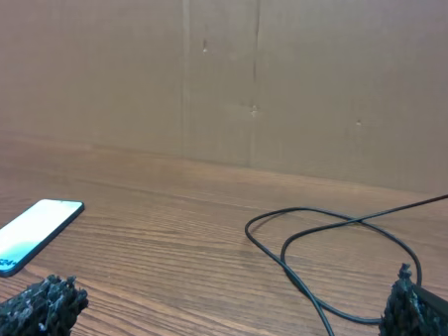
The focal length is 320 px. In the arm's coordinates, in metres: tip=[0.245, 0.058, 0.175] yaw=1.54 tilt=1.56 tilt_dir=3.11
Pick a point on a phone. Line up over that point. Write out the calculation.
Phone: pixel (6, 251)
Spot straight below the gripper: below the image
Error right in the image ≈ -0.270 m
Error up in the image ≈ 0.238 m
Image right, in the arm's axes = (cos(yaw), sin(yaw)) = (cos(1.54), sin(1.54)) = (0.031, 1.000)
Image up, in the arm's axes = (-sin(yaw), cos(yaw)) = (-1.000, 0.031)
Move = error right · image right + error up · image up = -0.270 · (0.031, 1.000) + 0.238 · (-1.000, 0.031) = (-0.246, -0.263) m
New position = tip + move = (0.245, 0.058) + (-0.246, -0.263) = (-0.001, -0.205) m
Distance to move = √((-0.246)² + (-0.263)²) = 0.360 m
Lined up before moving (within 0.02 m)? 0.360 ≥ 0.02, so no
